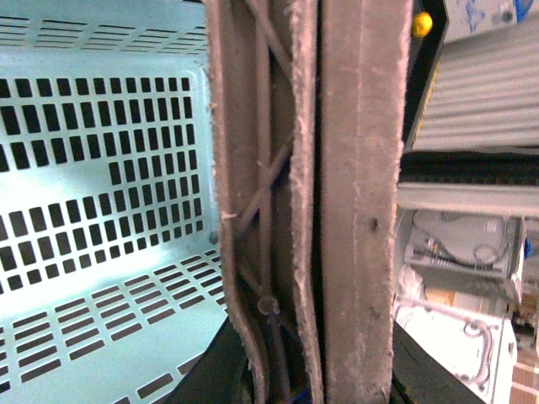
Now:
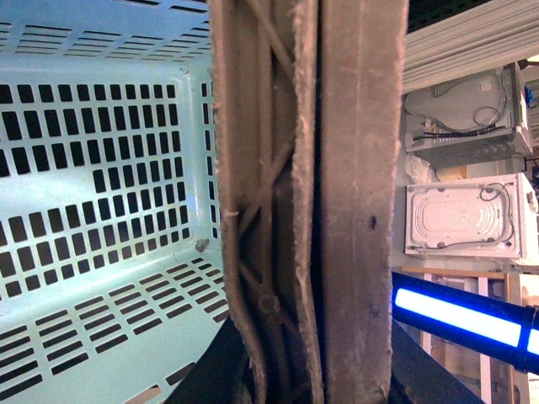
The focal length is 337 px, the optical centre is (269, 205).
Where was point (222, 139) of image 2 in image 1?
moved
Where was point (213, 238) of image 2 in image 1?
hidden
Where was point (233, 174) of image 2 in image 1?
moved
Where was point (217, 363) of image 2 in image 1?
on the gripper
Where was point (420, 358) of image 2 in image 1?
on the gripper
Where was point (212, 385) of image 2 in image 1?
on the gripper
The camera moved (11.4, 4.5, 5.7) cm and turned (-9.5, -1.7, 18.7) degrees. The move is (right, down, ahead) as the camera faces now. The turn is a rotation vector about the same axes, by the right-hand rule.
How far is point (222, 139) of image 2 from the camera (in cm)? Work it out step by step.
In image 1: it moved, so can't triangulate
Depth ≈ 6.9 cm
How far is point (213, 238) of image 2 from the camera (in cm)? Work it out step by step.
In image 1: hidden, so can't triangulate
Depth ≈ 38.3 cm
